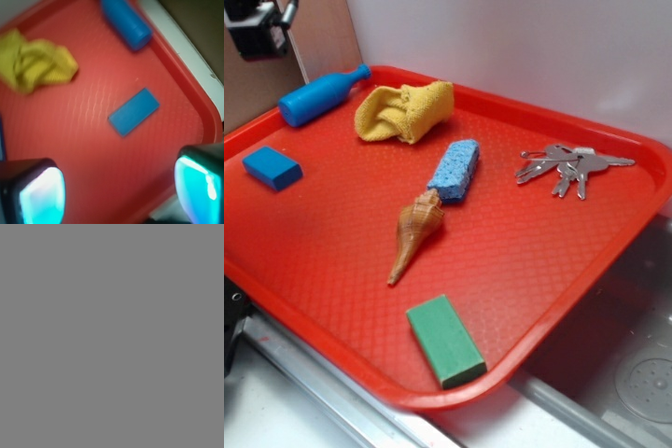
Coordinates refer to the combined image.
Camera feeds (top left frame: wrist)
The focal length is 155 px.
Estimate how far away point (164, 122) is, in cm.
20.1
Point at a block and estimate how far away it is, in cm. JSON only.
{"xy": [134, 111], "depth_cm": 18.7}
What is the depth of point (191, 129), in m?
0.20
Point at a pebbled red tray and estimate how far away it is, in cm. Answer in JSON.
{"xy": [97, 159], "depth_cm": 19.2}
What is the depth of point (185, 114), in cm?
20.3
